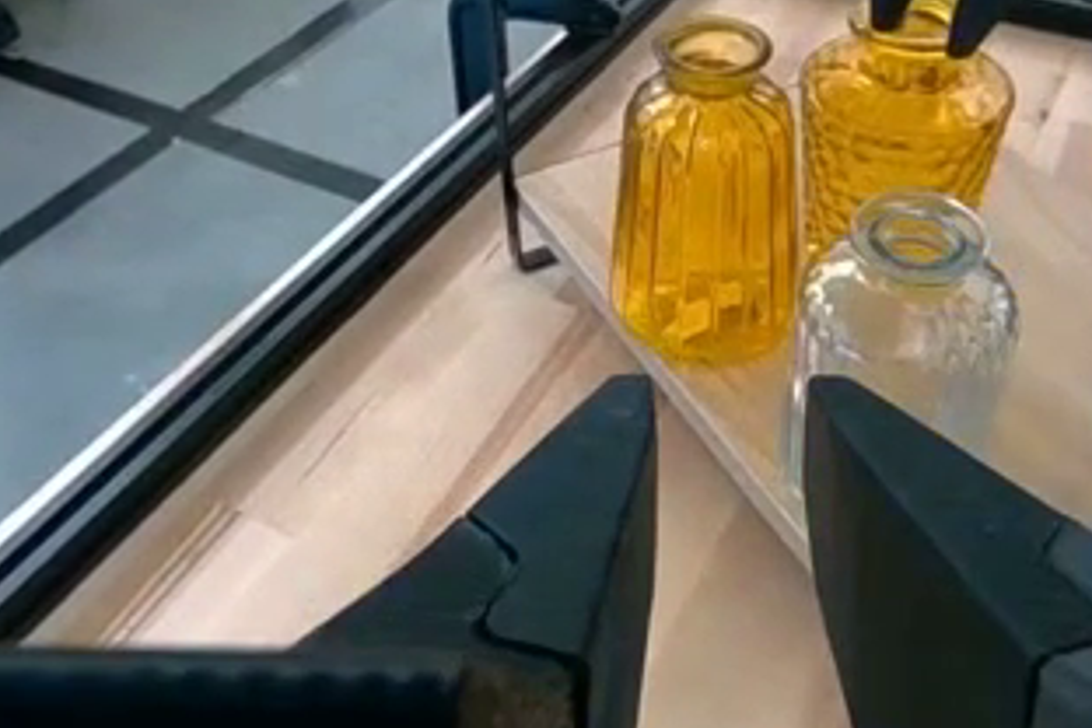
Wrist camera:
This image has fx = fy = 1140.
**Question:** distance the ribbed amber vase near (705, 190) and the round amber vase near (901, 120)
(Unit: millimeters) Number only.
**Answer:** 65

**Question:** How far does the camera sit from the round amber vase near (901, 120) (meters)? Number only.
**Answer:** 0.356

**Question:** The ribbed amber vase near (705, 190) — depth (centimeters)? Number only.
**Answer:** 35.9

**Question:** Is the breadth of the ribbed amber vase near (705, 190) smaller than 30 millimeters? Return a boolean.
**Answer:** false

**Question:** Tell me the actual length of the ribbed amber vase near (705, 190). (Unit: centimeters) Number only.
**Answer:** 11.9

